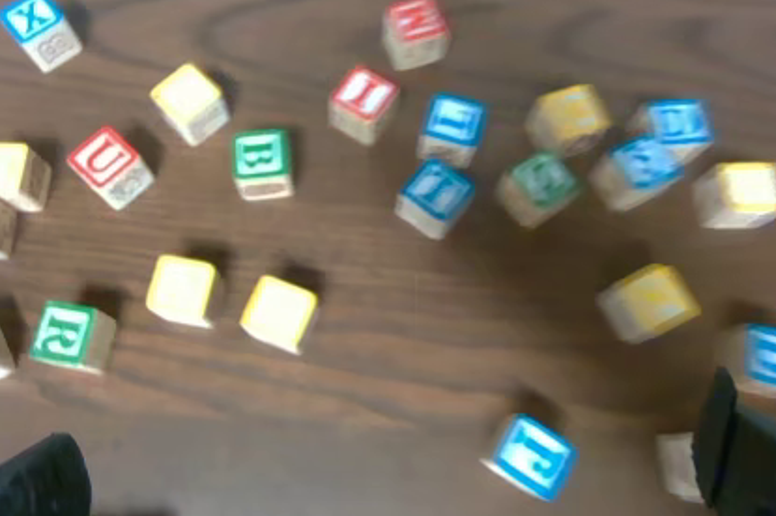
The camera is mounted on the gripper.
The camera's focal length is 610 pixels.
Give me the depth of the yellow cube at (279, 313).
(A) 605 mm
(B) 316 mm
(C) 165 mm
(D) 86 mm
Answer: (B)
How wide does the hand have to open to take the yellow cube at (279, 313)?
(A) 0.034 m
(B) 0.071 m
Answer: (A)
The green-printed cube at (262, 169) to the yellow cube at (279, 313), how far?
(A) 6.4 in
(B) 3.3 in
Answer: (B)
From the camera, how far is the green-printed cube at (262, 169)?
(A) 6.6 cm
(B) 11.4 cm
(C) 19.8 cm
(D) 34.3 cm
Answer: (D)
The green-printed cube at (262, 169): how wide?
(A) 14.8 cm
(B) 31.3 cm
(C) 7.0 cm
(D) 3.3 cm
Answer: (D)
